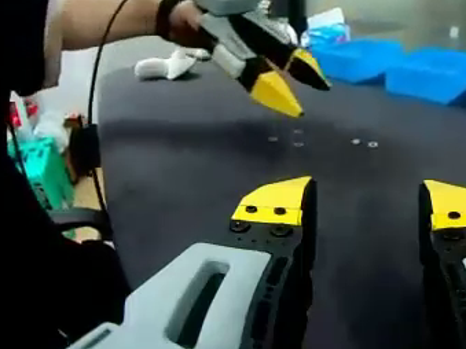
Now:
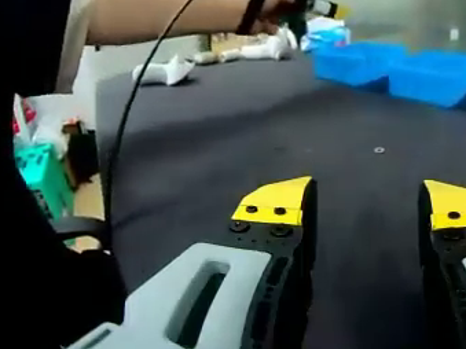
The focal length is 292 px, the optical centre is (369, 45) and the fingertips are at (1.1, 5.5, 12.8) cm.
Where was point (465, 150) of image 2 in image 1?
[458, 146]
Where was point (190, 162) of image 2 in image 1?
[189, 156]
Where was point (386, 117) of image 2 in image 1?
[385, 114]
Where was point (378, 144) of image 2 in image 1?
[373, 140]
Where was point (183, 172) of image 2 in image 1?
[183, 169]
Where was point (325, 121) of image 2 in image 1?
[322, 117]
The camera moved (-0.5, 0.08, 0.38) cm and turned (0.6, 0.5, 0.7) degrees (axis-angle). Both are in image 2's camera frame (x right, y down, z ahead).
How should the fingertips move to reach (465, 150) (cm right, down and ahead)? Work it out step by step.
In image 1: (458, 146)
Lens distortion: too large to triangulate
Depth ≈ 27.6 cm
Right of the camera ≈ 9.9 cm
Down from the camera ≈ 10.9 cm
Offset = (right, down, depth) − fingertips = (9.9, 10.9, 27.6) − (1.1, 5.5, 12.8) = (8.8, 5.4, 14.8) cm
If I closed now, would that point be between the fingertips? no
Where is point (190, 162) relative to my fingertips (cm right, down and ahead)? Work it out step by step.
In image 1: (189, 156)
Lens distortion: too large to triangulate
Depth ≈ 22.8 cm
Right of the camera ≈ -17.5 cm
Down from the camera ≈ 11.5 cm
Offset = (right, down, depth) − fingertips = (-17.5, 11.5, 22.8) − (1.1, 5.5, 12.8) = (-18.6, 6.0, 10.0) cm
If I closed now, would that point be between the fingertips? no
